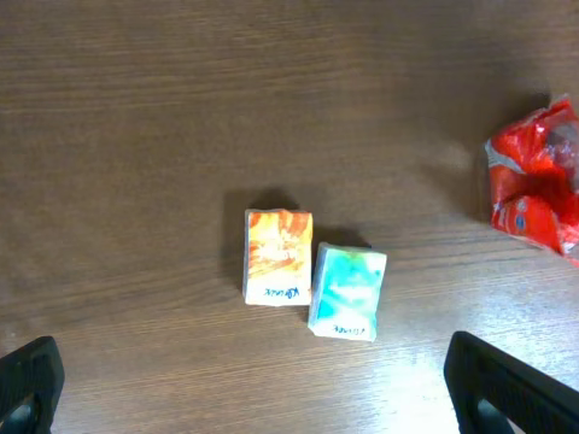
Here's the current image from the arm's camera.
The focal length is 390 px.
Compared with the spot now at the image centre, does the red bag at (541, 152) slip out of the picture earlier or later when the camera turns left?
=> earlier
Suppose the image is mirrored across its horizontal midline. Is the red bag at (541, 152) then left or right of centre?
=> right
